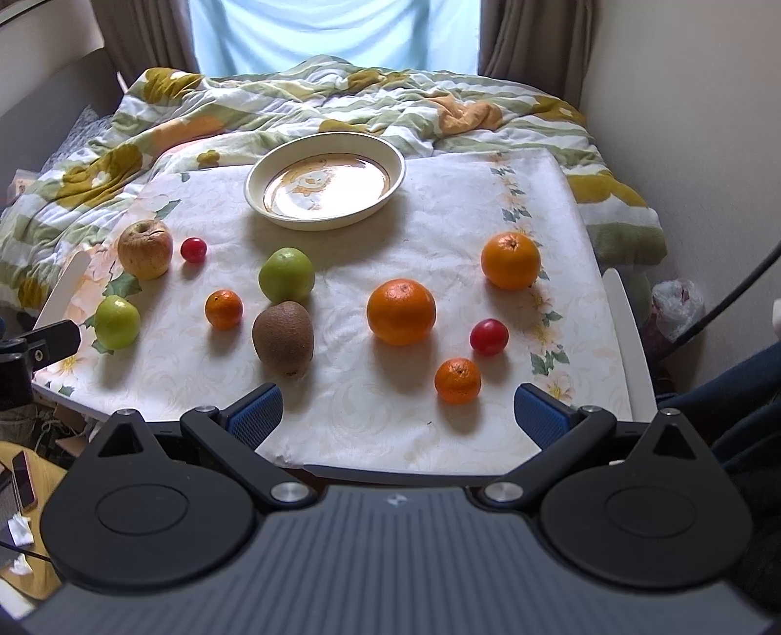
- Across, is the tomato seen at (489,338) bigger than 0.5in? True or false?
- true
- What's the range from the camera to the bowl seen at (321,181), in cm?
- 43.5cm or so.
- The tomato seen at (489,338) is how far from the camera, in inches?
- It's 11.2in away.
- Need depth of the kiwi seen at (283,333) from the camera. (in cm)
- That's 26.8cm.
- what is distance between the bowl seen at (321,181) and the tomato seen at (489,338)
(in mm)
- approx 288mm
